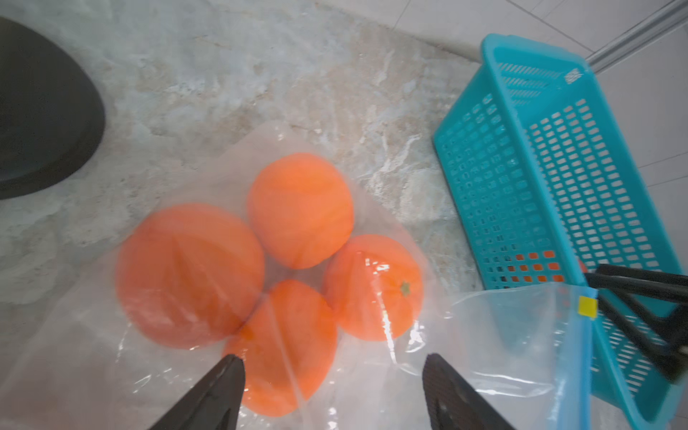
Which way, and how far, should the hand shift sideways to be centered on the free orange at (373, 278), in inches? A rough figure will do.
1 in to the right, approximately.
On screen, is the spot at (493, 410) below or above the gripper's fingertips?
In the picture, the spot at (493, 410) is below the gripper's fingertips.
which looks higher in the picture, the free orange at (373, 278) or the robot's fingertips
The free orange at (373, 278) is higher in the picture.
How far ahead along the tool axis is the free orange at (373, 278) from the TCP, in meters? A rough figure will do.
Roughly 0.07 m.
